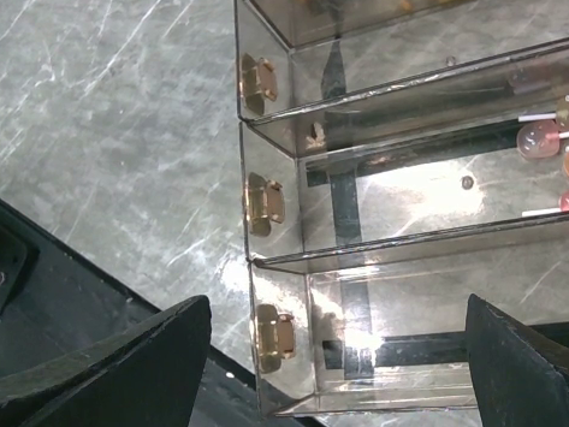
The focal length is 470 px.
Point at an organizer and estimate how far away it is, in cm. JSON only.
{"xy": [303, 58], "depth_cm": 33.0}
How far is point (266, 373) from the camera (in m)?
0.24
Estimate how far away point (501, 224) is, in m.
0.21
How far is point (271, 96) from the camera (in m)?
0.30
